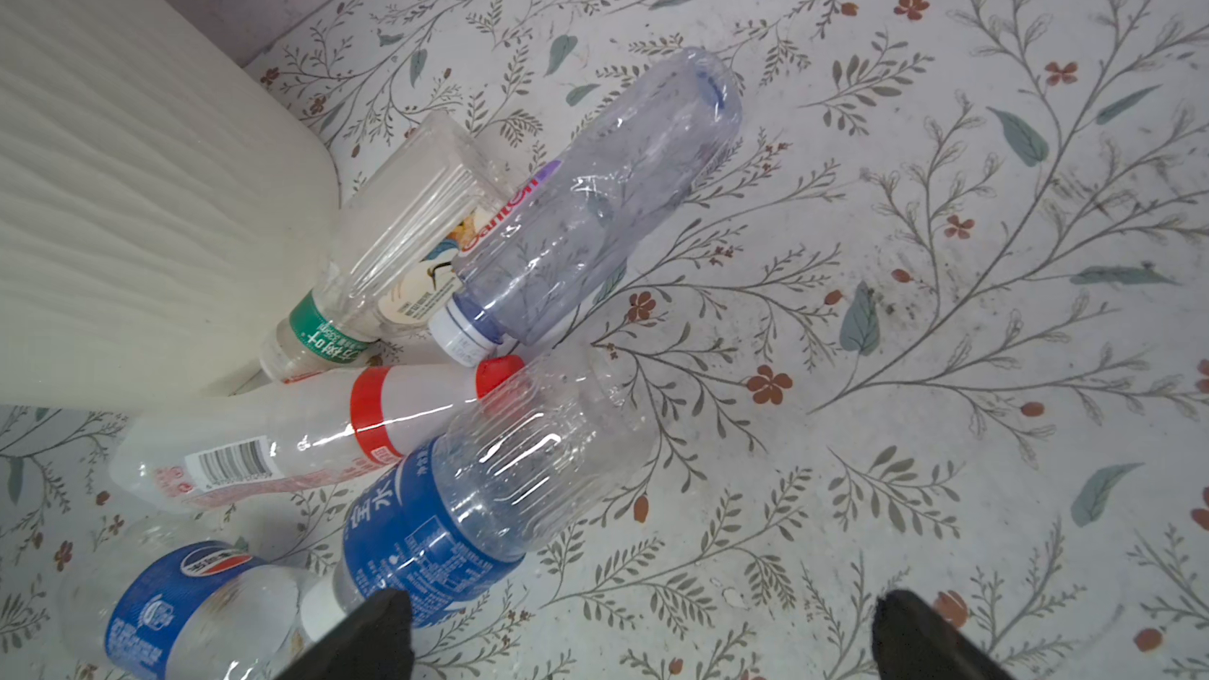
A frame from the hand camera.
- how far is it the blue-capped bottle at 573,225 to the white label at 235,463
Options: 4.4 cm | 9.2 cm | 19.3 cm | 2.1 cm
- 19.3 cm
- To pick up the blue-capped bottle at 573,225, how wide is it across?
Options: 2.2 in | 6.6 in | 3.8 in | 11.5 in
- 2.2 in
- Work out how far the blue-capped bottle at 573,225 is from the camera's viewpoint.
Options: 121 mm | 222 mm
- 222 mm
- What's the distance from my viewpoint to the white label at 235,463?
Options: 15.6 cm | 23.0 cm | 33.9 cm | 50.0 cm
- 23.0 cm
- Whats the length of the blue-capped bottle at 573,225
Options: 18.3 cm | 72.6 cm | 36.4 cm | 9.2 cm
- 18.3 cm
